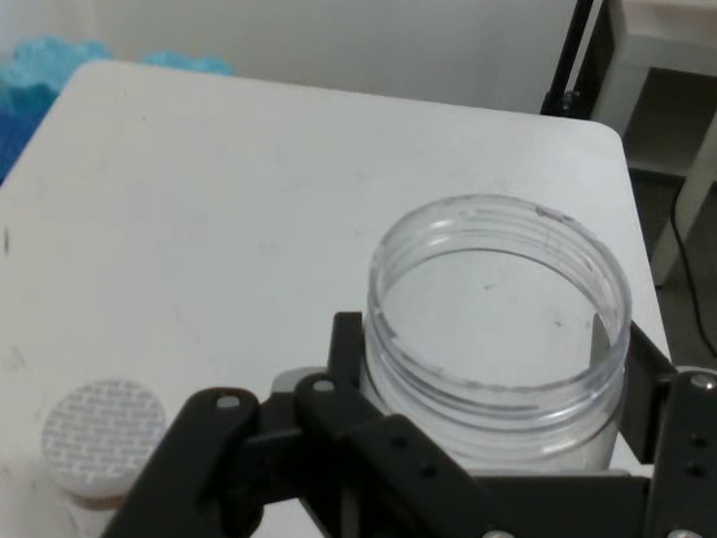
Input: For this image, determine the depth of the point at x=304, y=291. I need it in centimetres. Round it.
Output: 66 cm.
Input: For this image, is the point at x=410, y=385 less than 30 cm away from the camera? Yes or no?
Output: Yes.
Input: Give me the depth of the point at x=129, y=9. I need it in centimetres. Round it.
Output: 125 cm.
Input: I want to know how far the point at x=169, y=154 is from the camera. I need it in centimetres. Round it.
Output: 77 cm.
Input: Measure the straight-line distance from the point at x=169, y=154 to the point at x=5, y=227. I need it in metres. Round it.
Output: 0.17 m.
